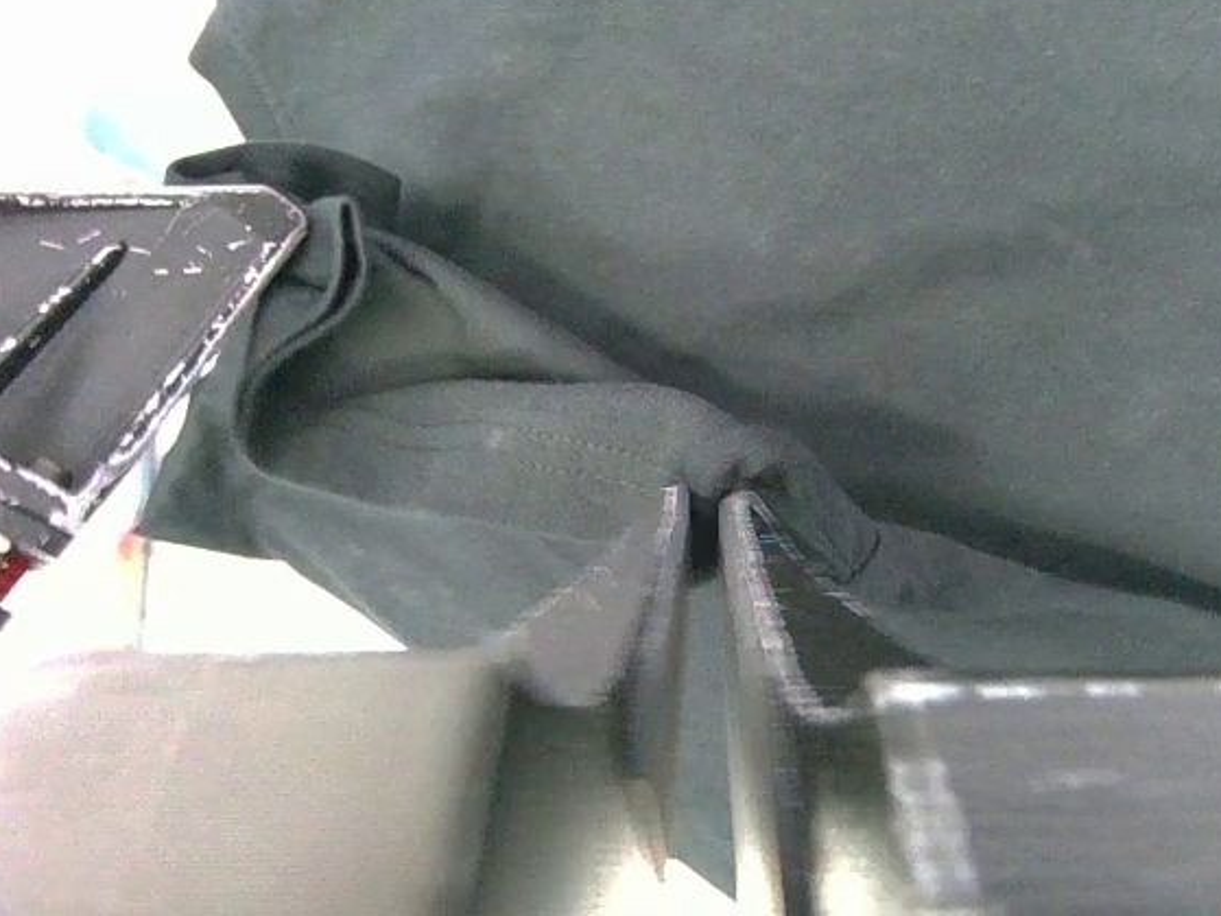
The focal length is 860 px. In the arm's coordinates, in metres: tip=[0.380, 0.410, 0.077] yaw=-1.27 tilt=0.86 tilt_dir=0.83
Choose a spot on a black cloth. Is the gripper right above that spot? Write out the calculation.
Black cloth: at (914, 204)
Where the gripper would land: (745, 488)
Gap right in the image ≈ 0.018 m
Gap up in the image ≈ 0.054 m
Image right, in the arm's axes = (cos(yaw), sin(yaw)) = (cos(-1.27), sin(-1.27)) = (0.296, -0.955)
Image up, in the arm's axes = (-sin(yaw), cos(yaw)) = (0.955, 0.296)
Move = gap right × image right + gap up × image up = 0.018 × (0.296, -0.955) + 0.054 × (0.955, 0.296) = (0.057, -0.001) m
Target = tip + move = (0.380, 0.410) + (0.057, -0.001) = (0.437, 0.409) m
Distance to move = √(0.057² + (-0.001)²) = 0.057 m
Lined up (within 0.02 m)? 0.057 ≥ 0.02, so no
